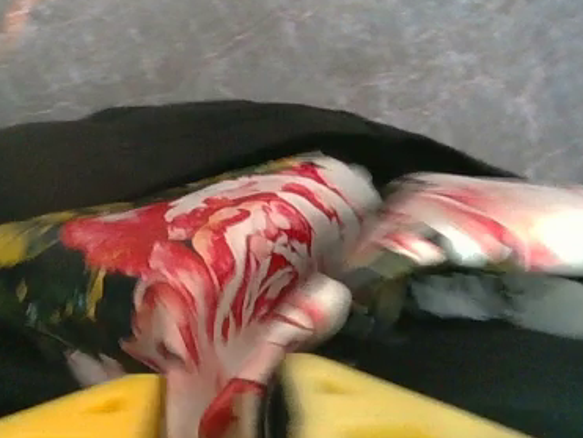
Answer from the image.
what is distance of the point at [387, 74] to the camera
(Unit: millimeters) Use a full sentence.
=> From the lens, the point at [387, 74] is about 321 mm away.
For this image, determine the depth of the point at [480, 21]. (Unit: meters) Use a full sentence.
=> The z-distance from the camera to the point at [480, 21] is 0.374 m.
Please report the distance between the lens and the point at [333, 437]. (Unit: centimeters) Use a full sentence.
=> From the lens, the point at [333, 437] is about 7.4 cm away.
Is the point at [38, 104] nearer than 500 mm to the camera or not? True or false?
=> true
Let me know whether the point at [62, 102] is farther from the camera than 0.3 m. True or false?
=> false
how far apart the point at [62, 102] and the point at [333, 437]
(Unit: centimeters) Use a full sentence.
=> The distance separating the point at [62, 102] and the point at [333, 437] is roughly 18.2 cm.
